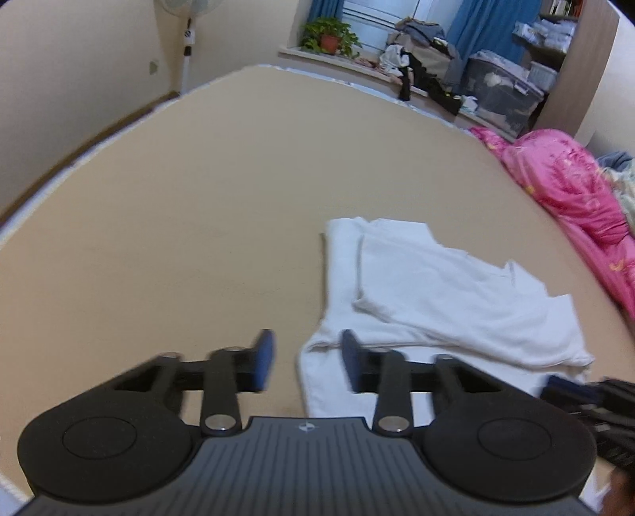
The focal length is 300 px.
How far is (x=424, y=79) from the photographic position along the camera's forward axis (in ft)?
5.307

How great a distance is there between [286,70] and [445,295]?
1.280 m

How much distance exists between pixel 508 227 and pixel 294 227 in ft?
1.844

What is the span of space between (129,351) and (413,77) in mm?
2126

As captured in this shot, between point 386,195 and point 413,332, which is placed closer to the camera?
point 413,332

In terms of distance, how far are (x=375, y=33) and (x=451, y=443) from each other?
2.686 metres

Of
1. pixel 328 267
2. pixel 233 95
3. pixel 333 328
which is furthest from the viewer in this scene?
pixel 233 95

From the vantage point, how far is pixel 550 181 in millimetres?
840

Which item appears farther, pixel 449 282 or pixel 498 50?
pixel 498 50

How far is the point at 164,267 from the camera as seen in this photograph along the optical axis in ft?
0.961

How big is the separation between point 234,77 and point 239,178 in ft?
2.408

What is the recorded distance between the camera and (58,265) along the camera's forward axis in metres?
0.250

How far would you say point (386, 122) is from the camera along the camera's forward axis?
35.10 inches

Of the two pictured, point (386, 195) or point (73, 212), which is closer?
point (73, 212)

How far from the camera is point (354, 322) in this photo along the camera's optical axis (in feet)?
0.934

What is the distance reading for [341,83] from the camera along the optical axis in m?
1.211

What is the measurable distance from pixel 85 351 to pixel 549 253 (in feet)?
3.144

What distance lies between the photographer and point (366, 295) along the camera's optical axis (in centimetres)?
30.6

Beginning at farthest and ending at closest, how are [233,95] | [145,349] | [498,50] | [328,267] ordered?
[498,50]
[233,95]
[328,267]
[145,349]

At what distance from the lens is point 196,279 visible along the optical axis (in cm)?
29.4

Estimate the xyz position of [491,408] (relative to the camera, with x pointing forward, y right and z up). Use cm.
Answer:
(5.9, 4.7, -3.7)

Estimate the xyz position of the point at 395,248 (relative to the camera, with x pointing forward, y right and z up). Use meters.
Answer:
(0.366, 0.111, 0.021)

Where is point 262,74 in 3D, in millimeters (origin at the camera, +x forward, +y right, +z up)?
(1008, -180, 763)
